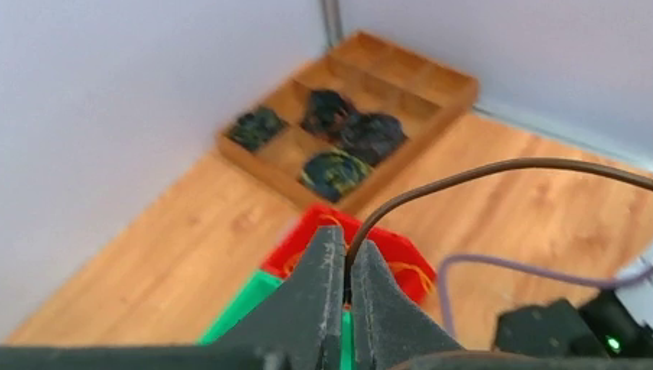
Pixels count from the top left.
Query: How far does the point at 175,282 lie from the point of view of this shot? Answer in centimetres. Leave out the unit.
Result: 85.9
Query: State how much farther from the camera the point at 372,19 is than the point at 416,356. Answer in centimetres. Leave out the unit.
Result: 103.3
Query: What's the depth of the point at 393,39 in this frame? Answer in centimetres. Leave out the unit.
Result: 111.1
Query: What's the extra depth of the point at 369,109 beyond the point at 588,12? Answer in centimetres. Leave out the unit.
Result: 16.6
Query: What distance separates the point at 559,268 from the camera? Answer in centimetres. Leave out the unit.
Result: 79.3
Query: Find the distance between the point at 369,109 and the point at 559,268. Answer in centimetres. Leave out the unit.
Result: 40.0
